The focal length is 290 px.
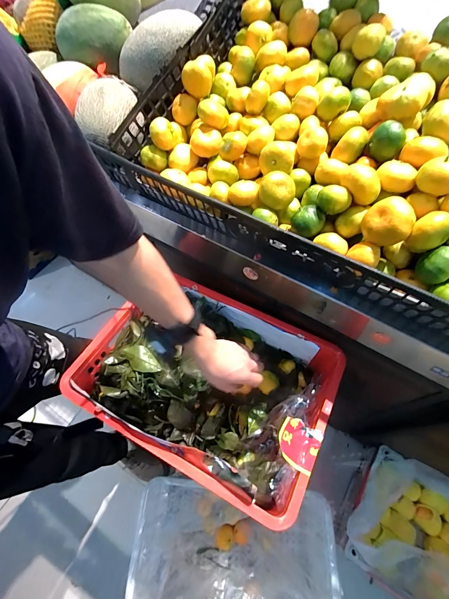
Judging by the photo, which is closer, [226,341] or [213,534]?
[226,341]

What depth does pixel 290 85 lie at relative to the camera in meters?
0.559

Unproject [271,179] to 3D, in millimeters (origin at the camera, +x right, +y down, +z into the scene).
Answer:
(78, -198, 471)

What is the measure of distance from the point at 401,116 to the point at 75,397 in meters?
0.767

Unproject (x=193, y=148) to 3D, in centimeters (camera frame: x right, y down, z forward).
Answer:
(-6.3, -30.1, 56.8)

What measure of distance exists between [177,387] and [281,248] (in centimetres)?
37.2

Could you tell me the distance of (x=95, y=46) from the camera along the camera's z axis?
662mm

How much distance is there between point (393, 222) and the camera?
38.6 centimetres

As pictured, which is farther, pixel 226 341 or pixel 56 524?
pixel 56 524

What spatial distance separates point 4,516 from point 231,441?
1056 mm

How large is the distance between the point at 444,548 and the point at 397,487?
193mm

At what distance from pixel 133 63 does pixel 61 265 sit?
1199 mm

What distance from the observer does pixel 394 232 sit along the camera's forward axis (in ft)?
1.290

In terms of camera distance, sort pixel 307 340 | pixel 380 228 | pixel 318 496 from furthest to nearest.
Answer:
pixel 318 496, pixel 307 340, pixel 380 228

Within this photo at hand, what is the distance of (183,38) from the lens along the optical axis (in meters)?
0.583

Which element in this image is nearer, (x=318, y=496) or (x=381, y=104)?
(x=381, y=104)

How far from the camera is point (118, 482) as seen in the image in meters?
1.112

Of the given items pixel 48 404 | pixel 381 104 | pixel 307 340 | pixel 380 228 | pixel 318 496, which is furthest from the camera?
pixel 48 404

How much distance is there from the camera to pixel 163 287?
1.423ft

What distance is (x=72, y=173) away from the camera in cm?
26.9

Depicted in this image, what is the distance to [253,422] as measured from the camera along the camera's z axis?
2.016ft

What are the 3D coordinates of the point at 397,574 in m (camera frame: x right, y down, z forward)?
(0.527, 0.840, 0.870)

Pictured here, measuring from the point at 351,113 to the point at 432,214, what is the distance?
25.3cm
